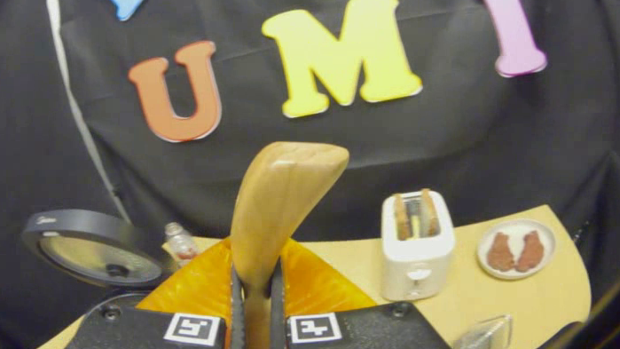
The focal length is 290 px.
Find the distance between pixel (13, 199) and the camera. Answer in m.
0.700 m

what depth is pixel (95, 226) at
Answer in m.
0.279 m

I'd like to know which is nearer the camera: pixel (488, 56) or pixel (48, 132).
Pixel (488, 56)

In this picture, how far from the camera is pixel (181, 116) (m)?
0.759 m

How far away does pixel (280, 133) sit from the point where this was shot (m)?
0.753 m

